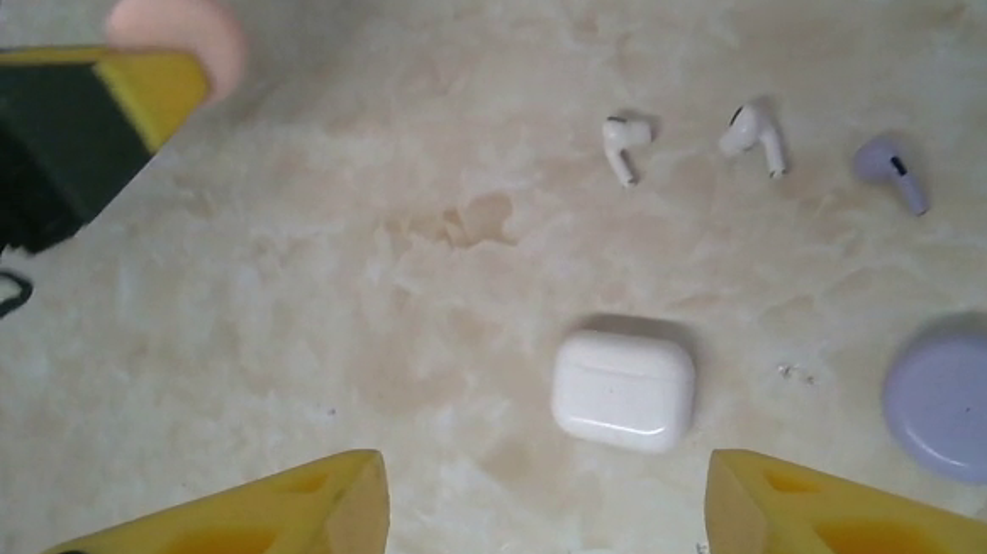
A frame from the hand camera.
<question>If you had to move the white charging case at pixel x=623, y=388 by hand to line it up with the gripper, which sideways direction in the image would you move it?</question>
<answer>Left.</answer>
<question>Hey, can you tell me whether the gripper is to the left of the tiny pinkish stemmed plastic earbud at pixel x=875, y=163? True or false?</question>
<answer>True.</answer>
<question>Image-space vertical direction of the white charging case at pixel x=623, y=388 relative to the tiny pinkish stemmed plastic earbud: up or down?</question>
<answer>Down.</answer>
